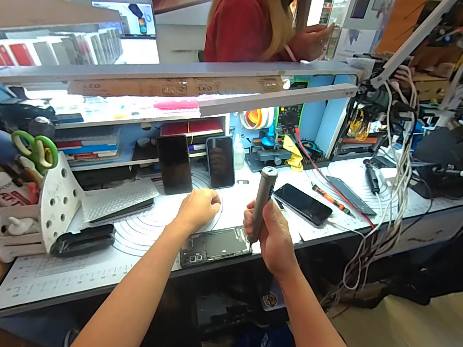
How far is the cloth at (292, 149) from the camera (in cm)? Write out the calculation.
Opposite edges: (288, 135), (297, 171)
Actual size across the line of sight ≈ 12.6 cm
Size in the image = √((297 − 288)² + (171 − 135)²) = 37 px
Focal length ≈ 200 px
Distance = focal length × actual size / size in the image = 200 × 12.6 / 37 = 68.1 cm
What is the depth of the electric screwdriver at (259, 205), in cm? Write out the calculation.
Opposite edges: (271, 166), (251, 244)
Actual size across the line of sight ≈ 14.2 cm
Size in the image = √((271 − 251)² + (244 − 166)²) = 81 px
Distance = focal length × actual size / size in the image = 200 × 14.2 / 81 = 35.1 cm
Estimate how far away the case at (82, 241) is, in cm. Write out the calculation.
Opposite edges: (49, 249), (114, 234)
Actual size across the line of sight ≈ 14.6 cm
Size in the image = √((114 − 49)² + (249 − 234)²) = 67 px
Distance = focal length × actual size / size in the image = 200 × 14.6 / 67 = 43.6 cm
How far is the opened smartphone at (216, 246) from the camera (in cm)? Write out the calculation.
Opposite edges: (179, 259), (251, 244)
Actual size across the line of sight ≈ 16.1 cm
Size in the image = √((251 − 179)² + (259 − 244)²) = 74 px
Distance = focal length × actual size / size in the image = 200 × 16.1 / 74 = 43.5 cm
